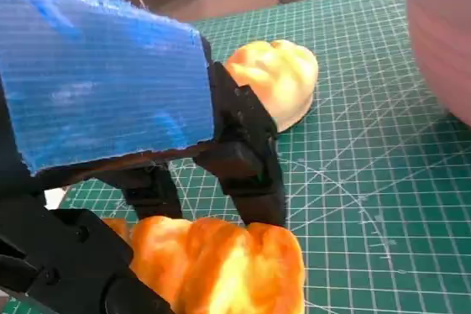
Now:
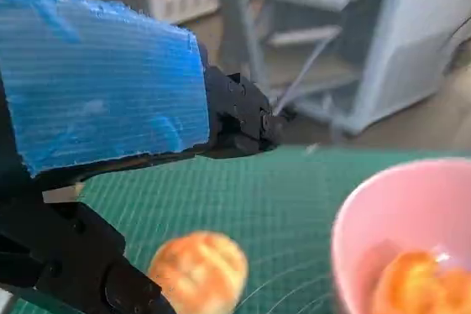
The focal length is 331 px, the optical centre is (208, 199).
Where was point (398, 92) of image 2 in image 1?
out of view
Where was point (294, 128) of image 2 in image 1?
hidden
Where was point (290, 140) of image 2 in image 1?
hidden
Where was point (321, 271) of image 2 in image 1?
[403, 72]
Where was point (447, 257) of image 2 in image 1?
out of view
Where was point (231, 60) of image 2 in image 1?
out of view
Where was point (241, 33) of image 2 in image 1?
out of view
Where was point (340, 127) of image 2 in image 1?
hidden
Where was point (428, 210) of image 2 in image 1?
out of view
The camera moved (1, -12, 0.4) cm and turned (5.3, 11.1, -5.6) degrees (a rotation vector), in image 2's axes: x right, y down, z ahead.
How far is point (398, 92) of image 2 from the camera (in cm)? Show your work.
Match in image 1: out of view, so can't triangulate
Estimated depth ≈ 141.0 cm
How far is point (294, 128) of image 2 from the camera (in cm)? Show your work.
Match in image 1: hidden, so can't triangulate
Estimated depth ≈ 148.8 cm
